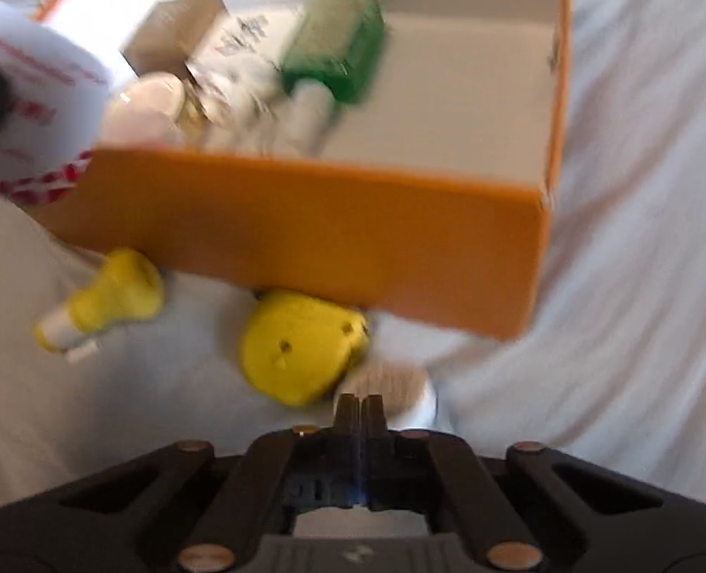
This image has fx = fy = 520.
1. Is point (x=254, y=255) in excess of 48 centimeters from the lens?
no
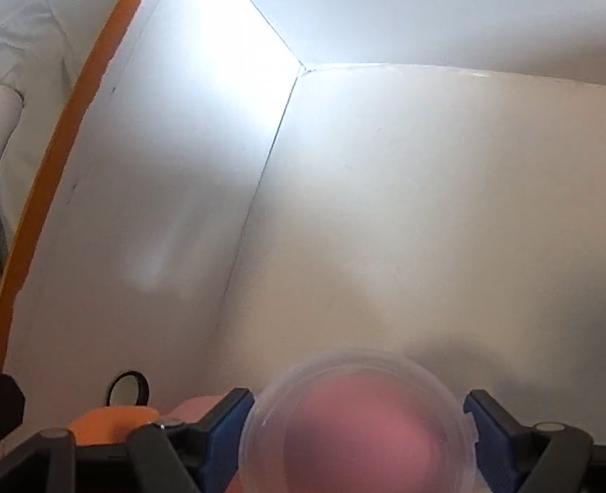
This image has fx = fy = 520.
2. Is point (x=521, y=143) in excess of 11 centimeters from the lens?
yes
